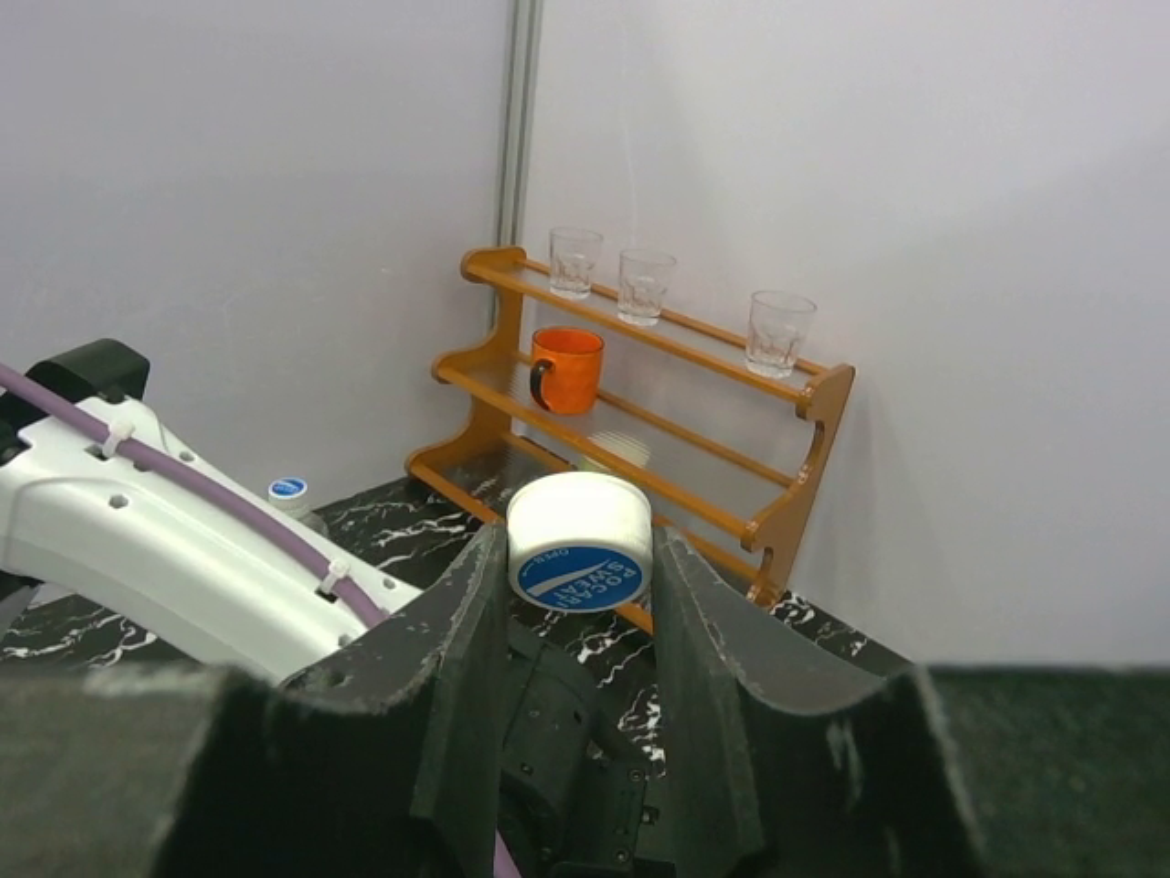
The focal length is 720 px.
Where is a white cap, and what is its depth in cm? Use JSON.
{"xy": [580, 520], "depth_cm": 13.0}
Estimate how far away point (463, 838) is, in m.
0.074
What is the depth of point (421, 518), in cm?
91.8
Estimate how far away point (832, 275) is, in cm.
72.9
